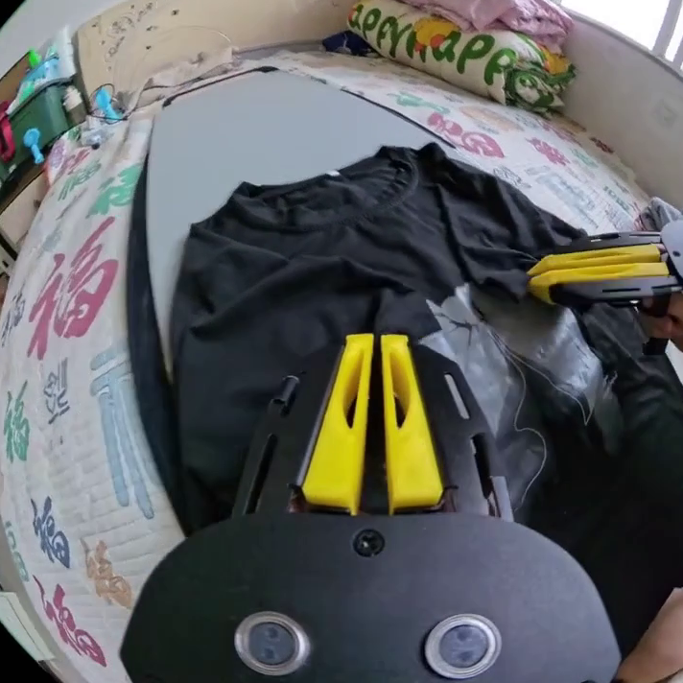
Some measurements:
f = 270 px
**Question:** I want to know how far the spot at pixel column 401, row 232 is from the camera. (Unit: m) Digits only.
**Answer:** 0.283

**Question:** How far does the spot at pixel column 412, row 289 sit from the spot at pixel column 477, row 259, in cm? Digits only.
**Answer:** 9.3

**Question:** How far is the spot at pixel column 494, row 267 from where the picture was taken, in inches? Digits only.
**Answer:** 10.2

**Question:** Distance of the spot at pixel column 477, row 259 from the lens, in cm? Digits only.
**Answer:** 26.5

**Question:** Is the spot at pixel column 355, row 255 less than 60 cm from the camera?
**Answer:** yep

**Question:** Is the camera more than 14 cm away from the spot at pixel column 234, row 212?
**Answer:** yep

